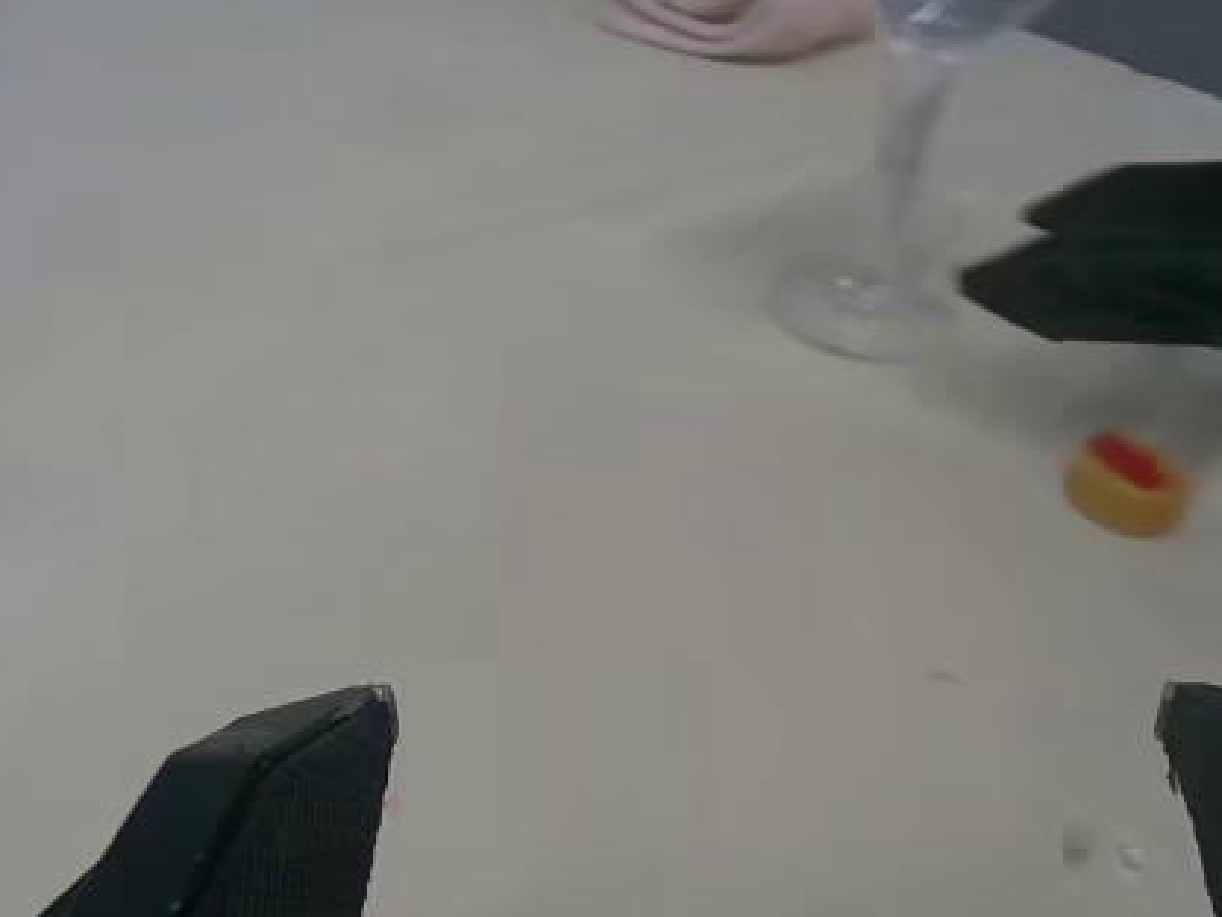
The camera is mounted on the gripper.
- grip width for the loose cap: 3 cm.
